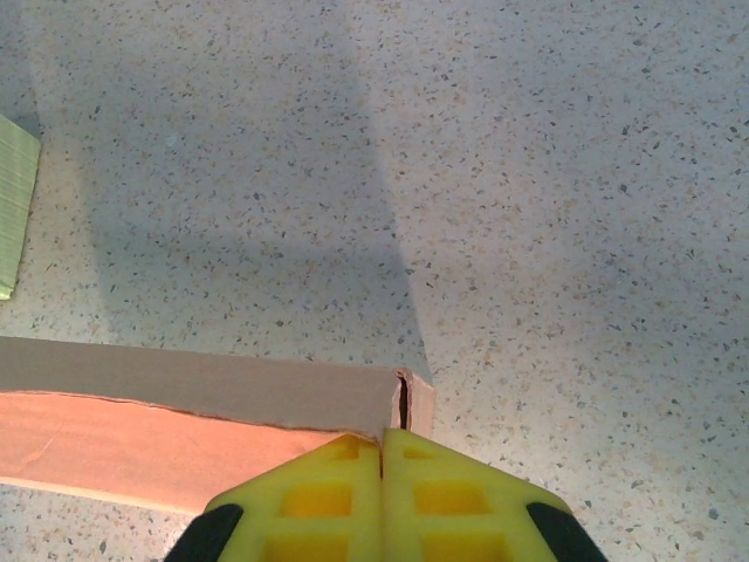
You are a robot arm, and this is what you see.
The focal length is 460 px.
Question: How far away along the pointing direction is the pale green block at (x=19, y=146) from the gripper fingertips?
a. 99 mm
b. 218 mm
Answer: b

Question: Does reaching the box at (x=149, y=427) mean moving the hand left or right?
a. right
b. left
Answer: b

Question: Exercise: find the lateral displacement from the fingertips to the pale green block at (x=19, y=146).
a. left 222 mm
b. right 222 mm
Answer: a

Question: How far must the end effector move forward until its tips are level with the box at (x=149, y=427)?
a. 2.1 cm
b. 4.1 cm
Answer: a

